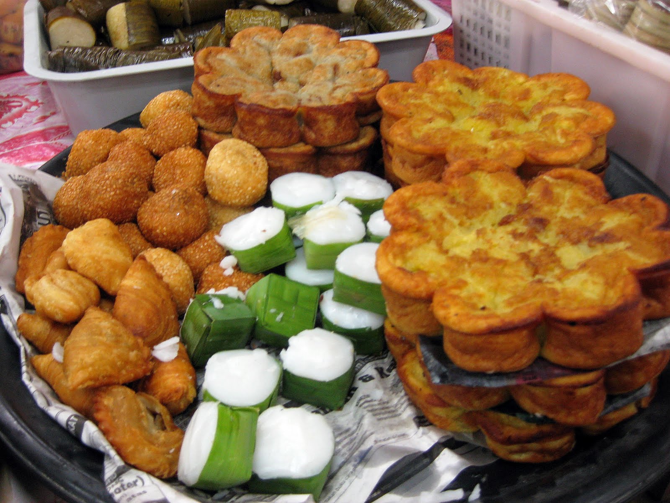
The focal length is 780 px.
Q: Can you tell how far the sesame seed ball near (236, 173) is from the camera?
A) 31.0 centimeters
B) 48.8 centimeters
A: B
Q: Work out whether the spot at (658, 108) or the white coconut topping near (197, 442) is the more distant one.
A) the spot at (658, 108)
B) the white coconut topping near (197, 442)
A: A
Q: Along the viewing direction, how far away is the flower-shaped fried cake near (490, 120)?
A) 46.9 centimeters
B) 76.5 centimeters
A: A
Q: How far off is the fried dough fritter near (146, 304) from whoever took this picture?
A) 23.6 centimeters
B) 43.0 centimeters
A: B
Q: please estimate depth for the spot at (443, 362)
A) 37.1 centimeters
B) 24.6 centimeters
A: A
